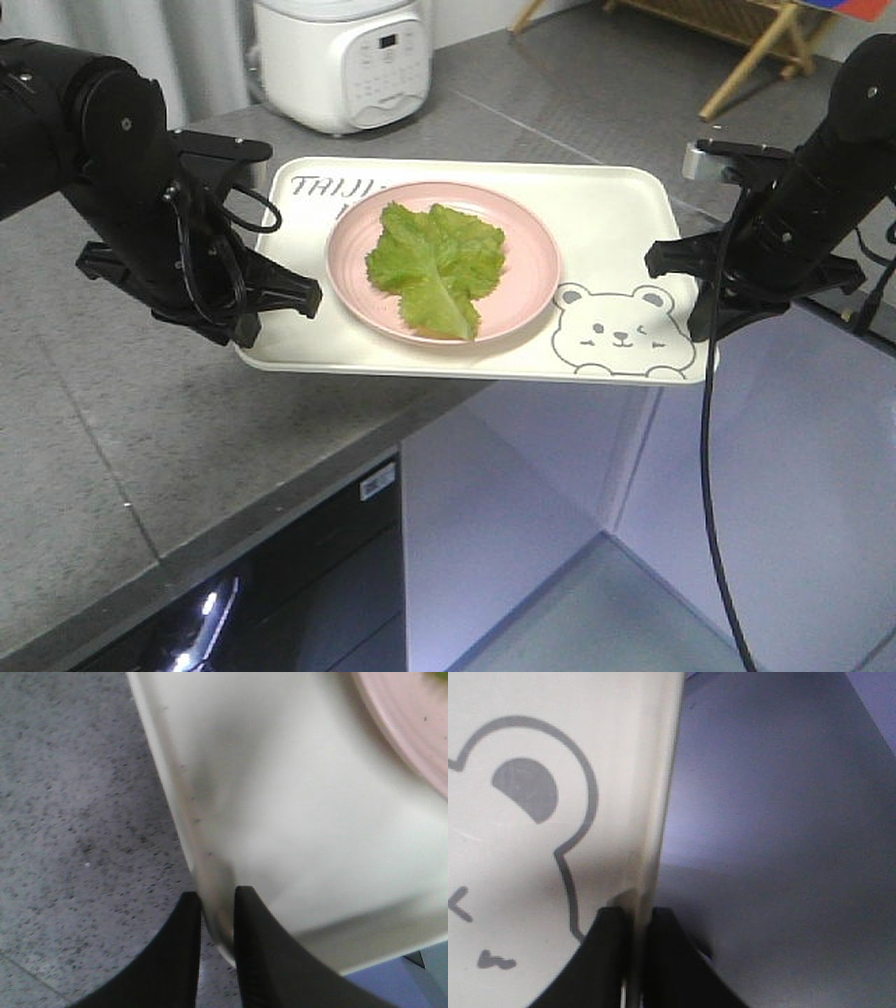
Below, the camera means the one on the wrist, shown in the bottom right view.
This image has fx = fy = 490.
[INFO] camera range to the bear drawing at <523, 789>: 11.5 cm.
[INFO] depth reading for the spot at pixel <556, 844>: 11.9 cm.
[INFO] the spot at pixel <570, 932> z-depth: 12.6 cm.
[INFO] depth to the spot at pixel <571, 901>: 12.3 cm.
[INFO] estimated 3D distance, the spot at pixel <556, 844> to the bear drawing at <523, 789>: 1.6 cm.
[INFO] depth of the spot at pixel <583, 721>: 11.0 cm.
